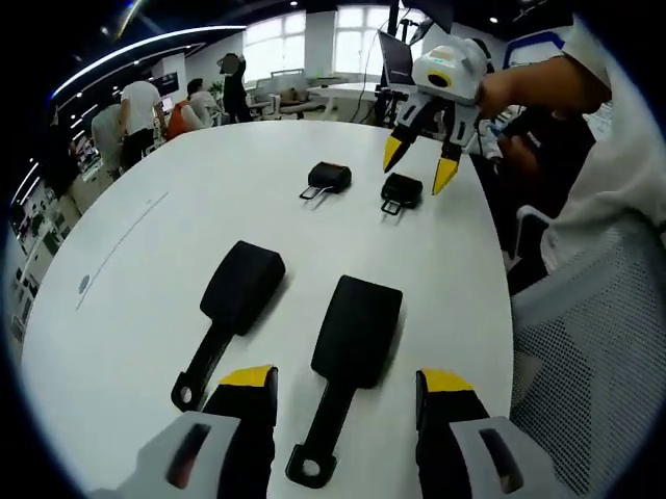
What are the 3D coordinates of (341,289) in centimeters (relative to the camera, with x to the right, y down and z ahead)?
(-0.1, 1.7, 15.4)

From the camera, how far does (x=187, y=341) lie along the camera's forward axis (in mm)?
148

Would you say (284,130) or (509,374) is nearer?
(509,374)

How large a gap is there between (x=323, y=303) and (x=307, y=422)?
9.7 centimetres

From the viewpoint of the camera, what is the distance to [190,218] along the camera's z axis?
249 millimetres

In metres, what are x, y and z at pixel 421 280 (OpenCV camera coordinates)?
(0.075, 0.014, 0.200)

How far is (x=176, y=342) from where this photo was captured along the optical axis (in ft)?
0.476

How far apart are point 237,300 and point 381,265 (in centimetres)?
13.2

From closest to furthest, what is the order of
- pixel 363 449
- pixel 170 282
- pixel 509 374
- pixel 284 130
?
pixel 363 449, pixel 509 374, pixel 170 282, pixel 284 130

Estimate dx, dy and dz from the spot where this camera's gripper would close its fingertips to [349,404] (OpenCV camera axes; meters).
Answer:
(0.001, 0.037, 0.014)

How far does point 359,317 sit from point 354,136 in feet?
1.512

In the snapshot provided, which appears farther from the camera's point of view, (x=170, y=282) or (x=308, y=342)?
(x=170, y=282)

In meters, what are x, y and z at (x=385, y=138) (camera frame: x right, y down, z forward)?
(0.102, -0.304, 0.457)

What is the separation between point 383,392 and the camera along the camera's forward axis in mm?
136

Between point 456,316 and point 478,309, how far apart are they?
2.8cm

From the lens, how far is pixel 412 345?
0.159 meters

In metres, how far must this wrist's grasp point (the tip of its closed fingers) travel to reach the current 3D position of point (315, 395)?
0.043

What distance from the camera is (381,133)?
19.18 inches

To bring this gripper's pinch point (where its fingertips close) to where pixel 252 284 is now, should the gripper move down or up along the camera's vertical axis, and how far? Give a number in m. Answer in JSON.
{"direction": "up", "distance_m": 0.044}

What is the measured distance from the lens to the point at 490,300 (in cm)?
18.5

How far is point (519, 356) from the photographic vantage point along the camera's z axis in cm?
15.2

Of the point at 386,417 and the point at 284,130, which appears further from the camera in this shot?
the point at 284,130

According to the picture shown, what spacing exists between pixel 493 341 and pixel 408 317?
8.8 centimetres

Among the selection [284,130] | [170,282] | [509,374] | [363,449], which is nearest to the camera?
[363,449]

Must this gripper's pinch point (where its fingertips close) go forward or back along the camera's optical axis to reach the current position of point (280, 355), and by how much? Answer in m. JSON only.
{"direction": "forward", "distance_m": 0.035}

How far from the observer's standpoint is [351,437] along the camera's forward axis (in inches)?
4.53

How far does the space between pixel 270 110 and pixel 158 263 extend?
114.35 inches
